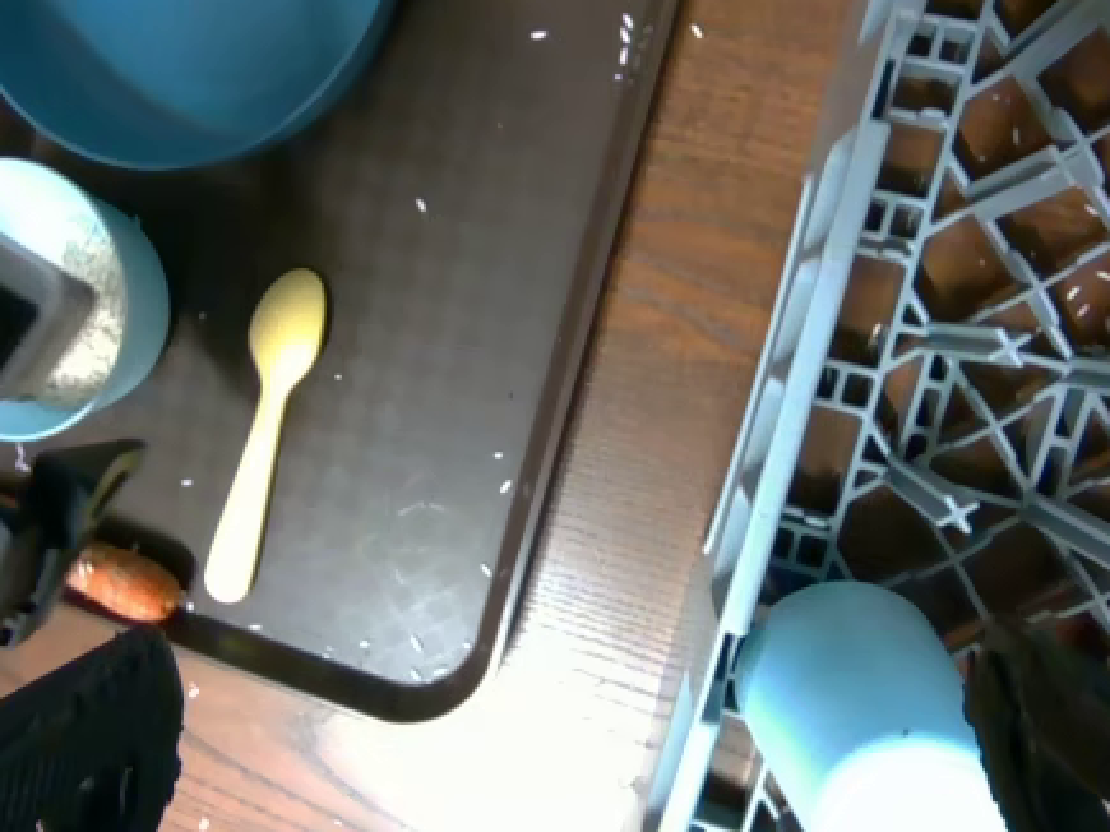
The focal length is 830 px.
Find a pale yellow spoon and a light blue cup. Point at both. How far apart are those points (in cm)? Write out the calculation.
Pale yellow spoon: at (292, 315), depth ≈ 36.9 cm
Light blue cup: at (14, 195), depth ≈ 35.6 cm
Gap across the image ≈ 12.8 cm
Depth gap = 36.9 − 35.6 = 1.3 cm
Straight-line distance = √(gap across the image² + depth gap²) = √(12.8² + 1.3²) = 12.9 cm
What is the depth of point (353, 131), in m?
0.365
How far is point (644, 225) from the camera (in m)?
0.348
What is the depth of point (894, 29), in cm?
23.5
